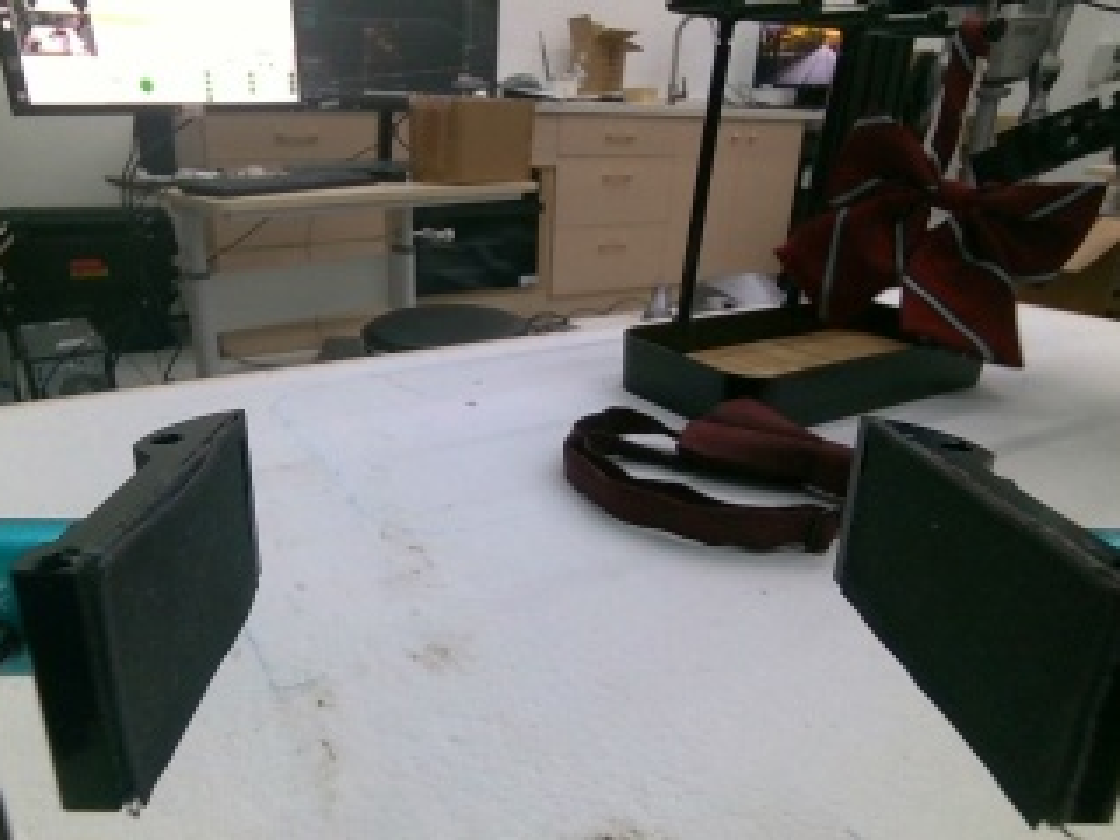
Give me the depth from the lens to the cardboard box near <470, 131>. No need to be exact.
5 feet or so.
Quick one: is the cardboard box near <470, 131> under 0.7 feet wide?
Yes
